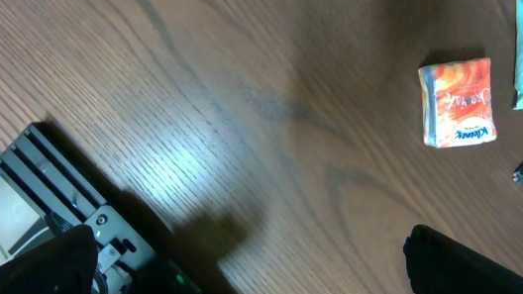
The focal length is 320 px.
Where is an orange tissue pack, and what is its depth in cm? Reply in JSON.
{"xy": [456, 82], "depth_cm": 26.9}
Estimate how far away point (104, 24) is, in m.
0.313
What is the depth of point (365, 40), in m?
0.302
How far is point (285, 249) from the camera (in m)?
0.321
